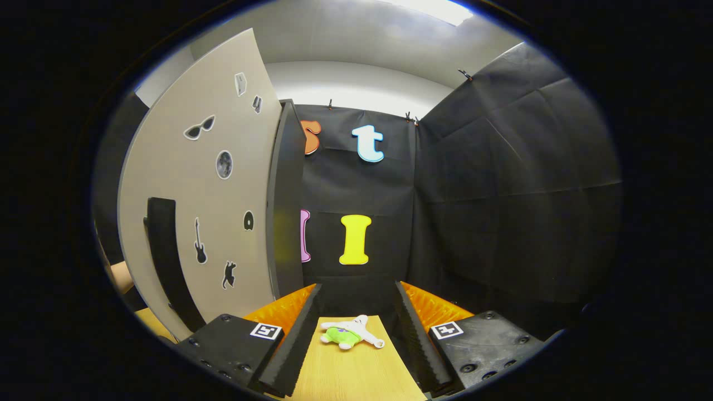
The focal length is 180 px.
What's the camera's distance to the point at [235, 182]? Tell me briefly.
Roughly 24.4 cm from the viewpoint.

How far off is the point at [463, 204] from whoever took this picture? Answer in a sentence.
I'd say 66.0 cm.

closer to camera: the point at [219, 162] or the point at [463, 191]? Answer in a sentence.
The point at [219, 162] is closest.

Compute the depth of the point at [350, 167] in camera coordinates. Answer in a sentence.
It's 96.6 cm away.

Given 47 cm, is the point at [241, 179] nearer the camera than that?
yes

depth from camera for the point at [357, 87]
Answer in a sentence.
The point at [357, 87] sits about 106.9 cm away.

Kindly provide the distance between the point at [219, 162] and the point at [357, 87]. Tell me briefly.
Estimated: 129.3 cm.

How far is the point at [350, 167] to the point at [463, 204]? Tell me briefly.
61.9 cm or so.

